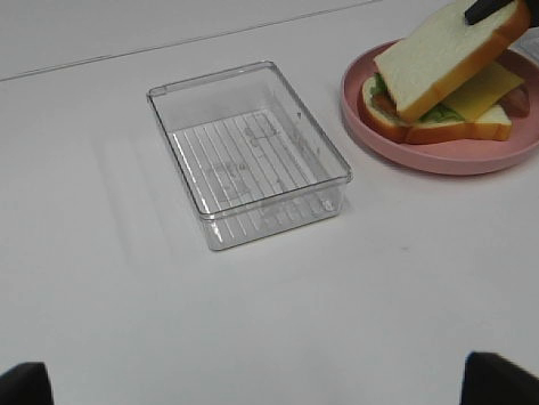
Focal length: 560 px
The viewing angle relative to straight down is 46 degrees.
